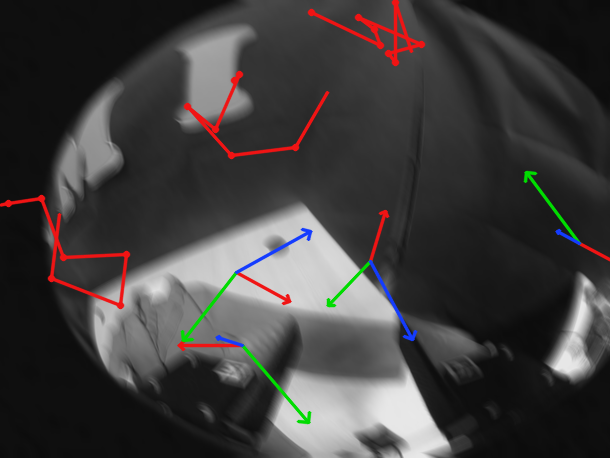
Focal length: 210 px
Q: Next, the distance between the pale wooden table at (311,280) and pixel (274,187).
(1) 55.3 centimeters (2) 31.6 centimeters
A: 2
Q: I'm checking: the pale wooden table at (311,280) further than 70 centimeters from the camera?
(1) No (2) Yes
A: 1
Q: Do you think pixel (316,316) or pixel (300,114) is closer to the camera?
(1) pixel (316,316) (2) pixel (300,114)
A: 1
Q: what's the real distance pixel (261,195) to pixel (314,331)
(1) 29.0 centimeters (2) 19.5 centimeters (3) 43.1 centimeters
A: 3
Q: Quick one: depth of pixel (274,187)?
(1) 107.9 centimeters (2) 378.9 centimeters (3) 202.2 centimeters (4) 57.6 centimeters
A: 4
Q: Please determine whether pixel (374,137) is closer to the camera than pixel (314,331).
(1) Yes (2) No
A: 2
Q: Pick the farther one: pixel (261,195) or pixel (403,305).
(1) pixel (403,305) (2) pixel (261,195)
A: 1
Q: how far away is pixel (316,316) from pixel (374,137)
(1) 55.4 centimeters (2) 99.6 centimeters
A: 1
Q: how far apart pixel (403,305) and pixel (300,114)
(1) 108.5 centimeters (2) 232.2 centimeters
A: 1
